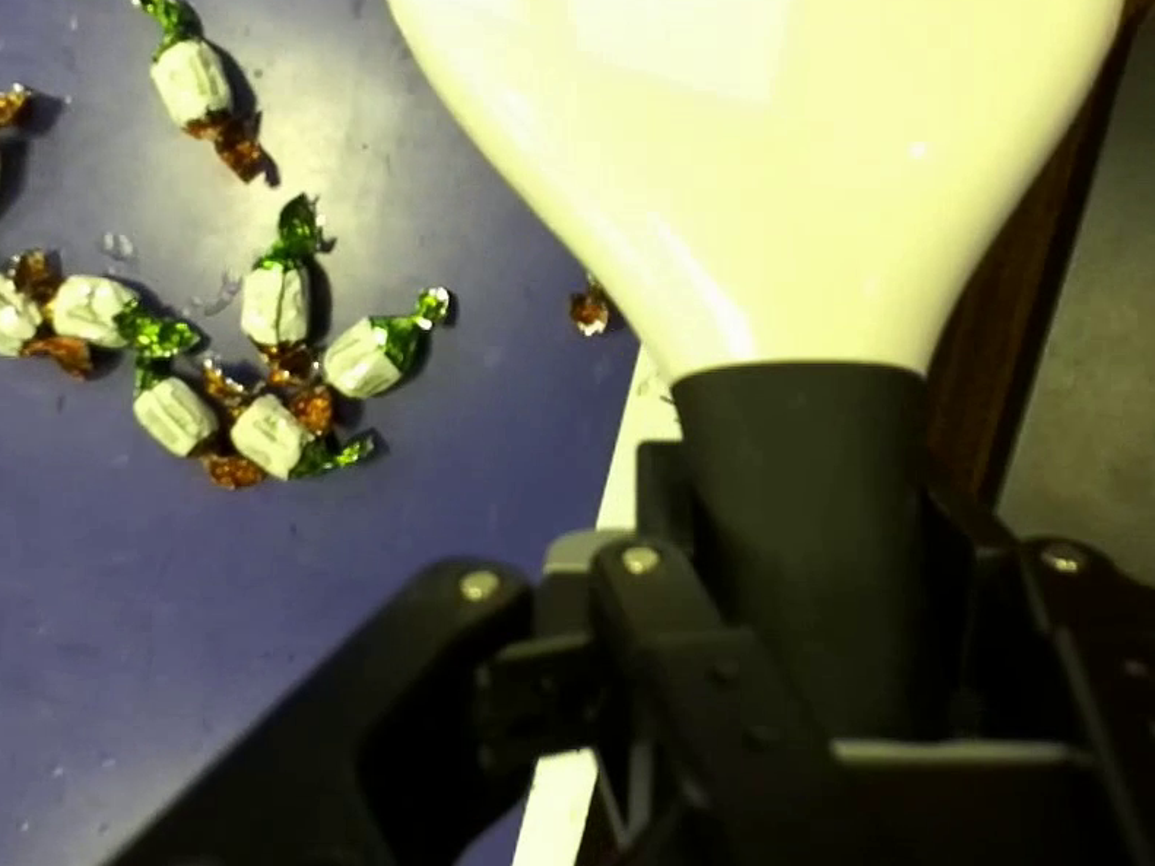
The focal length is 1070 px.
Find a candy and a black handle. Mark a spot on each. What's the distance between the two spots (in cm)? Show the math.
Candy: pixel (373, 355), depth ~ 32.3 cm
Black handle: pixel (800, 428), depth ~ 14.1 cm
Difference across the image ~ 9.4 cm
Depth difference = 32.3 - 14.1 = 18.2 cm
Distance = sqrt(difference across the image**2 + depth difference**2) = sqrt(9.4**2 + 18.2**2) = 20.5 cm
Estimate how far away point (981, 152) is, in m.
0.144
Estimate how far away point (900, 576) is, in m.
0.139
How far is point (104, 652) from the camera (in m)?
0.354
